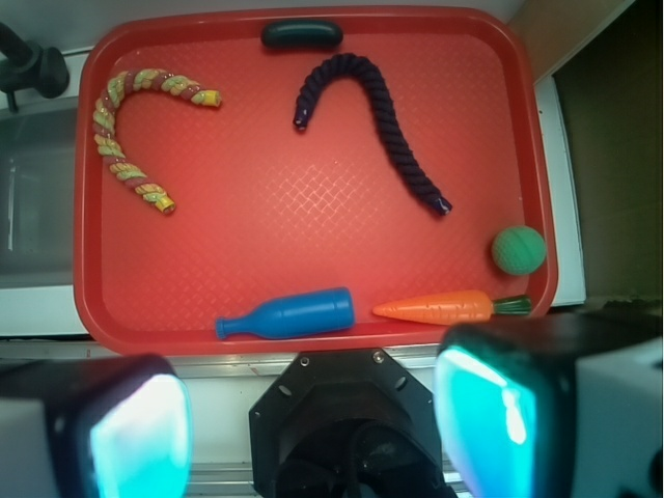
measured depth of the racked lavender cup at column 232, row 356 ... no racked lavender cup visible
depth to the spot at column 292, row 217 ... 29.2 cm
distance from camera to the spot at column 259, row 199 ... 29.3 cm
range to the tray at column 312, row 336 ... 27.4 cm
